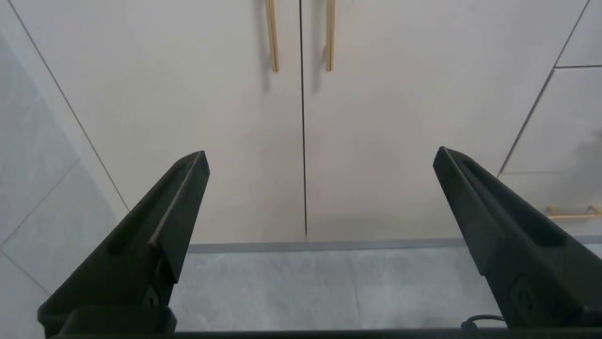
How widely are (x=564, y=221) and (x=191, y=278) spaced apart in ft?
3.285

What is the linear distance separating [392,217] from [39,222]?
2.329ft

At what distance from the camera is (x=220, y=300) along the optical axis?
77.5 cm

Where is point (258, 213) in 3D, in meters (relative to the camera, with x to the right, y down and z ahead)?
(-0.099, 0.091, 0.716)

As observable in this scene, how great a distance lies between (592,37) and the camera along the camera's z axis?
466 millimetres

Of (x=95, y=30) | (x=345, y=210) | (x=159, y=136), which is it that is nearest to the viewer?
(x=95, y=30)

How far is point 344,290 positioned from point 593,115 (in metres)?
0.644

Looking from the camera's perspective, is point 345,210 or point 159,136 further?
point 345,210

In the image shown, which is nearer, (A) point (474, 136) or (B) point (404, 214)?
(A) point (474, 136)

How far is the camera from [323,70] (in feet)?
1.621

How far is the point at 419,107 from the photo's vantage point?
543 millimetres

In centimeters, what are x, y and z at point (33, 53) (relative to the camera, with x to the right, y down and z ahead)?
(-41.7, -19.0, 46.3)

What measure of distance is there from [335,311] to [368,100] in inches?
20.47

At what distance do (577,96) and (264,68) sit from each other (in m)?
0.560

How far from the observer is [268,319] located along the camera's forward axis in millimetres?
741

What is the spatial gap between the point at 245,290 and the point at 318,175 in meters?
0.382

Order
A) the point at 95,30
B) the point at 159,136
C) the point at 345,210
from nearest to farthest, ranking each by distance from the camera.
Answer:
the point at 95,30
the point at 159,136
the point at 345,210

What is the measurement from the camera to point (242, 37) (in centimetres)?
45.6

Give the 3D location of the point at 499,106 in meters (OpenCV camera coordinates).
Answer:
(0.363, -0.124, 0.543)

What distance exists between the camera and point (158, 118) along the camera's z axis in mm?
543

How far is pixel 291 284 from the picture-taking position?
80.0 cm

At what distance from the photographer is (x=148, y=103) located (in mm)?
524
